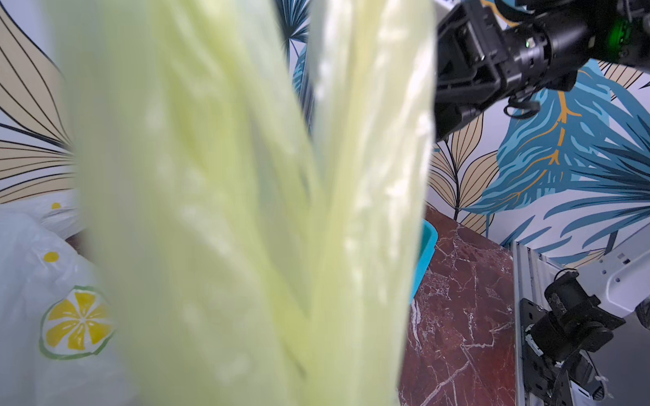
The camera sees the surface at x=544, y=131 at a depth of 60.6 cm.
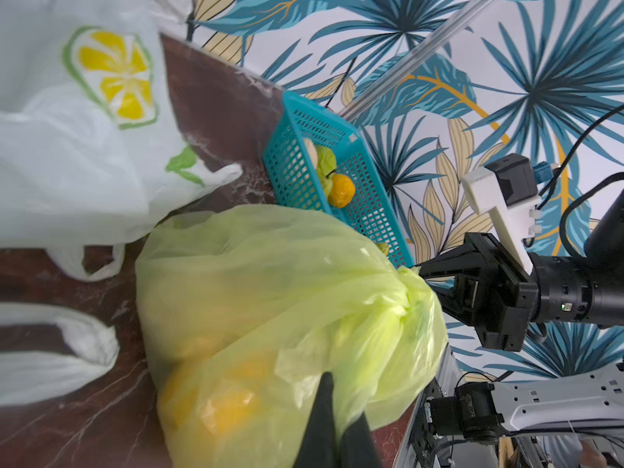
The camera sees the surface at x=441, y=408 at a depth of 50.4 cm.
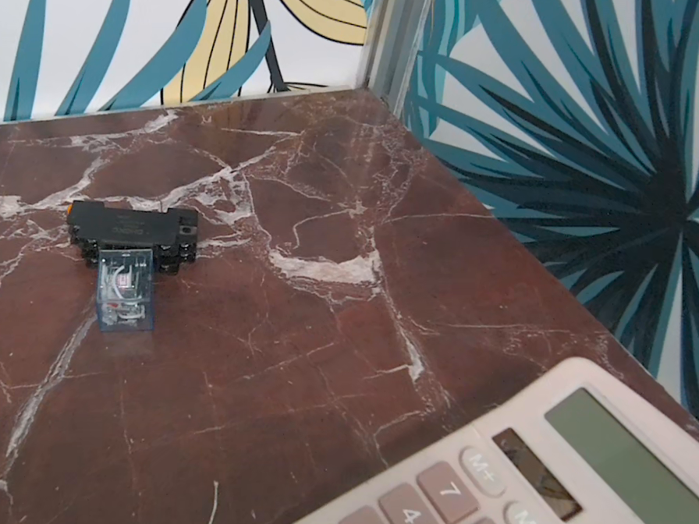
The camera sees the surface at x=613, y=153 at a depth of 36.2 cm.
